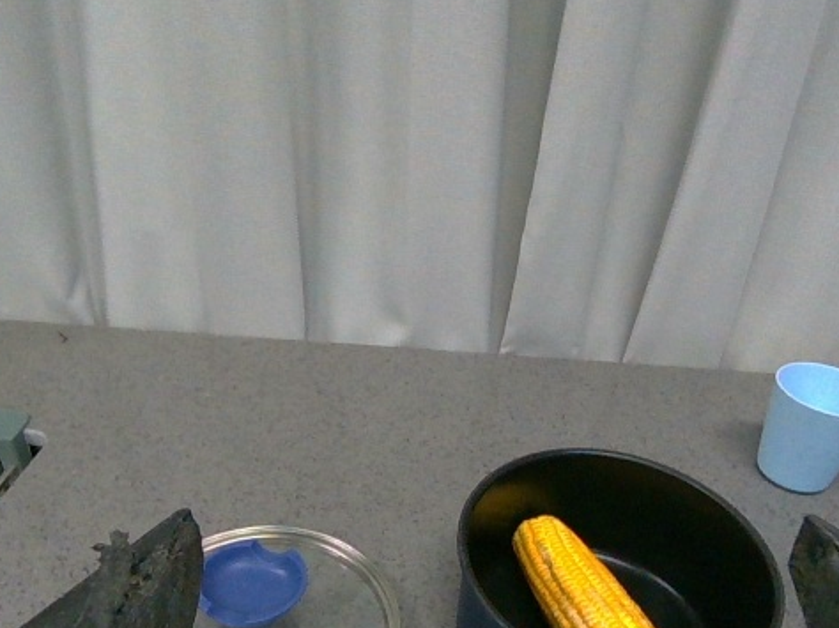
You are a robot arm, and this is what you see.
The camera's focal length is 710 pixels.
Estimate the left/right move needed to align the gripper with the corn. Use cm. 8.0 right
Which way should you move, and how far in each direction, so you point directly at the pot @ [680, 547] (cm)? 14.8 right, 22.5 down
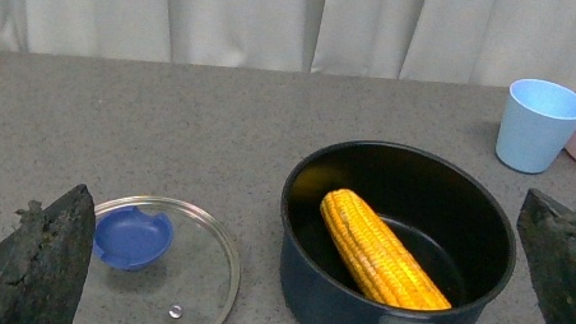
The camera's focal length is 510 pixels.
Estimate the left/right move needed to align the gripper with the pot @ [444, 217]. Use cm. 15.2 right
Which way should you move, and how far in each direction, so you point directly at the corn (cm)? 8.3 right, 21.1 down
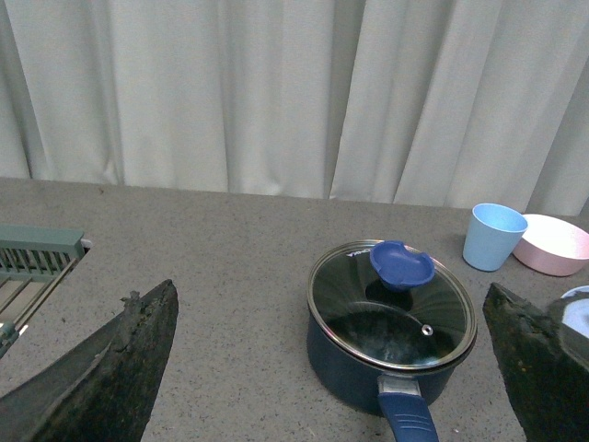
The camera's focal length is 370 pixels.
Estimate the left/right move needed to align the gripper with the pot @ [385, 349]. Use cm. 6.9 right
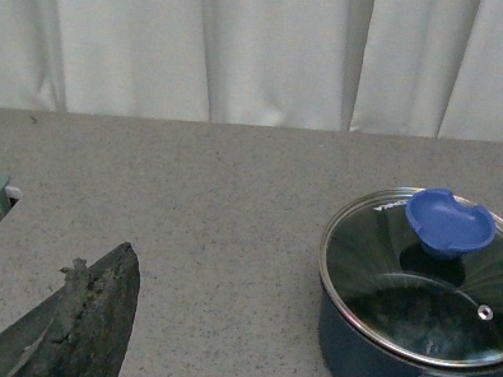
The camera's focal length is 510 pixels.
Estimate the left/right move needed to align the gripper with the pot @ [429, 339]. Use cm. 7.1 right
